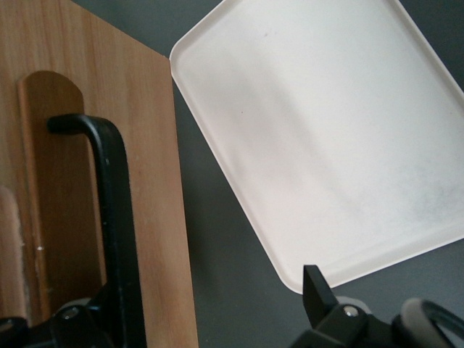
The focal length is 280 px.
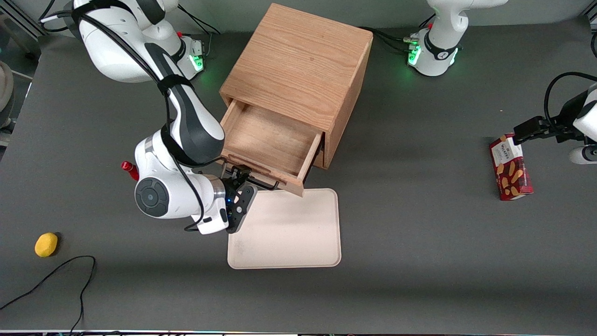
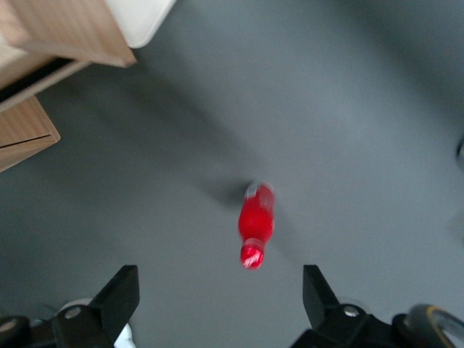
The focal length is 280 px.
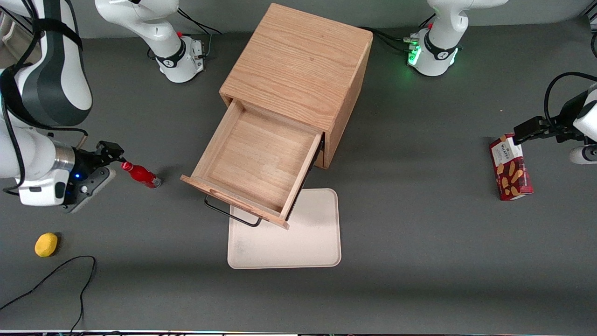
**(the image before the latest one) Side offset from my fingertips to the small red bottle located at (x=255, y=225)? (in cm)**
Something like 3.5 centimeters to the right.

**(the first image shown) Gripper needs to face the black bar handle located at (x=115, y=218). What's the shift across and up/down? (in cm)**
Jog 4.1 centimeters to the left and 3.9 centimeters up.

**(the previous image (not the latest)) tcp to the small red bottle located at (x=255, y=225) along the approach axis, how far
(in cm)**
About 21.5 centimeters along the axis.

